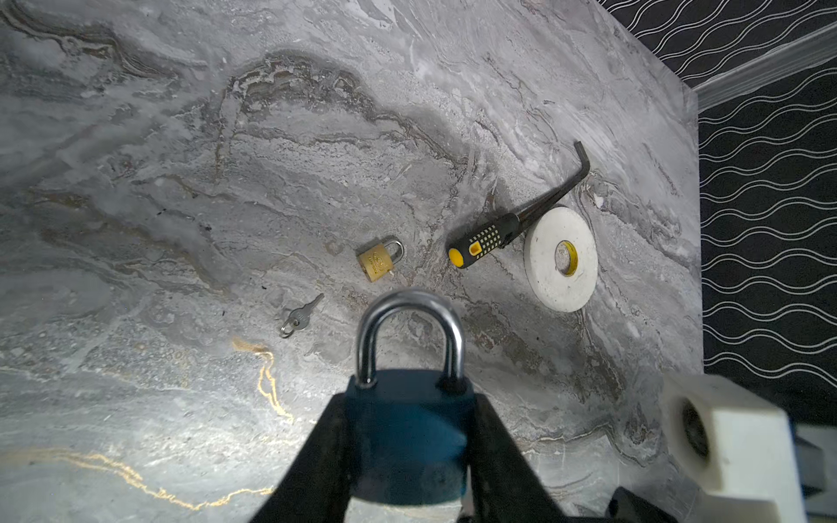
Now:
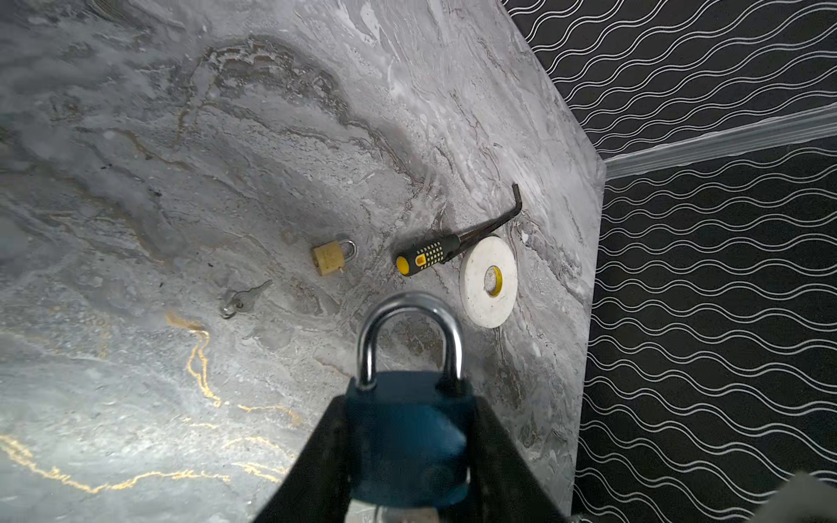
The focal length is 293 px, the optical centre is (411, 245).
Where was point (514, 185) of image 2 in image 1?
[576, 143]
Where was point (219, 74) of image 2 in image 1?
[244, 100]
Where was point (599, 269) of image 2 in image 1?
[706, 222]
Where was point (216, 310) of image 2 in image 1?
[275, 331]
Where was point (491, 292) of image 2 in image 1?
[565, 271]
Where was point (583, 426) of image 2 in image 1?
hidden
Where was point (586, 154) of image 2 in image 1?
[667, 86]
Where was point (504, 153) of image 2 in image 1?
[558, 110]
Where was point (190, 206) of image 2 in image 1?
[237, 234]
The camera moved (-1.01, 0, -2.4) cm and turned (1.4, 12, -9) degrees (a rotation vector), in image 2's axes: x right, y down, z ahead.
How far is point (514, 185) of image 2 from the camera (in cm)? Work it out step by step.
Match in image 1: (576, 143)
Lens distortion: small
Without the rotation = (576, 143) rotated by (-1.4, -12, 9) degrees = (514, 180)
Shift in y = 180 − 185 = -5 px, too small to triangulate
Estimated depth ≈ 47.2 cm
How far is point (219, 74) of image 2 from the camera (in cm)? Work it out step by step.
Match in image 1: (244, 100)
Lens distortion: small, but non-square pixels can throw off triangulation
Estimated depth ≈ 22.4 cm
